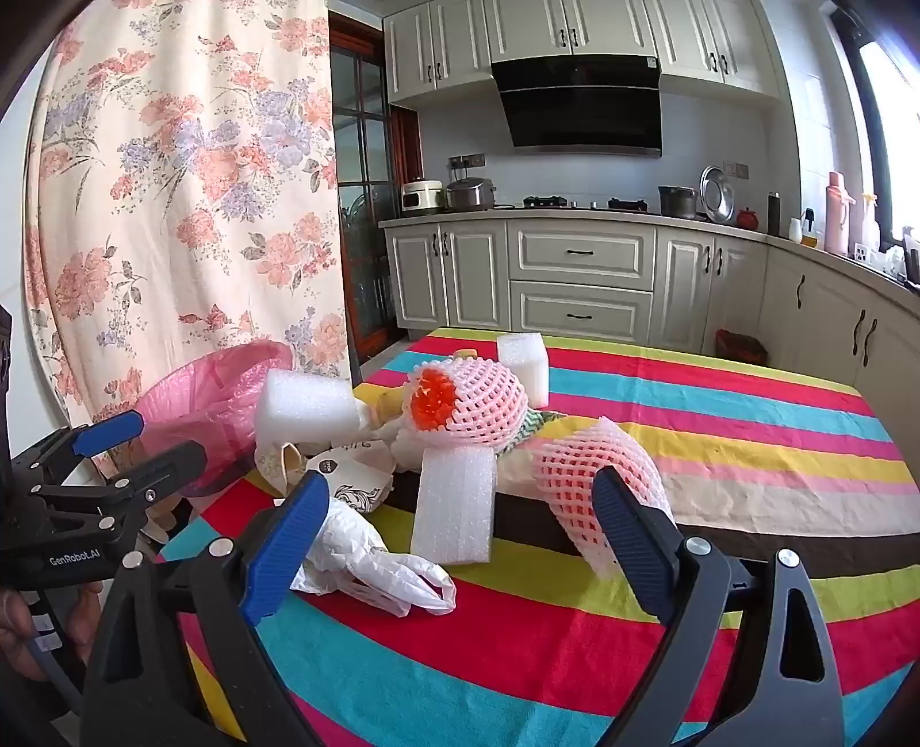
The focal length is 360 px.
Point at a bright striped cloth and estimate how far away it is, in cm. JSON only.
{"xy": [525, 618], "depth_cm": 18.4}
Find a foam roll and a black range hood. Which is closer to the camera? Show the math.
Foam roll: pixel (455, 509), depth ≈ 22.6 cm
Black range hood: pixel (567, 102), depth ≈ 146.1 cm
Depths: 22.6 < 146.1
Answer: foam roll
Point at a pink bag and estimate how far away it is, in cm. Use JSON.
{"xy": [222, 405], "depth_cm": 29.9}
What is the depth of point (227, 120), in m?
0.404
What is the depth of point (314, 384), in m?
0.288
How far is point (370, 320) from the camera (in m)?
2.302
